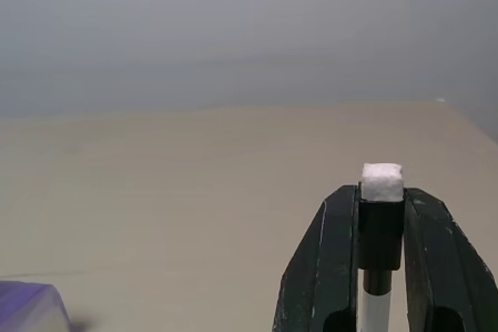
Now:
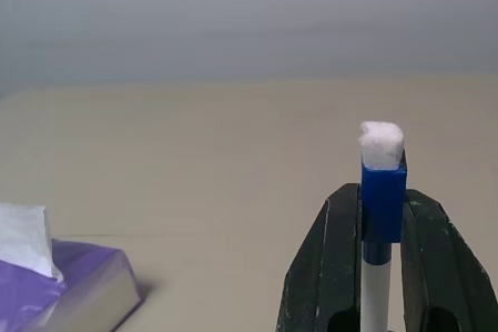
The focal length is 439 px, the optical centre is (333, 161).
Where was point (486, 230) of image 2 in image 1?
hidden
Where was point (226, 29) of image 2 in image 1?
[155, 60]
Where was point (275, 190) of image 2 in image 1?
[216, 217]
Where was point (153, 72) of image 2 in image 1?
[74, 105]
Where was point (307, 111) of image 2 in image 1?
[244, 139]
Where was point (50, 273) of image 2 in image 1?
out of view
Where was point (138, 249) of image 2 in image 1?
[67, 287]
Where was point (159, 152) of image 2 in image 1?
[86, 185]
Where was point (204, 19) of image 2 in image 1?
[131, 50]
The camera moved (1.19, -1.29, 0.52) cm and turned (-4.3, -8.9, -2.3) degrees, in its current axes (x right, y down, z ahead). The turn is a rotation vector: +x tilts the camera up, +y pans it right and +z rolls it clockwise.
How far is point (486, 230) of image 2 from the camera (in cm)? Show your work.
In image 1: hidden, so can't triangulate
Depth by eye ≈ 46.8 cm
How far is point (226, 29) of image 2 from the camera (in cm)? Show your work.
In image 1: (155, 60)
Lens distortion: small
Corrected for the turn = (155, 60) rotated by (4.3, 8.9, 2.3) degrees = (232, 25)
Disparity in x = 232 − 226 = 6 px, too small to triangulate
Depth by eye ≈ 130.1 cm
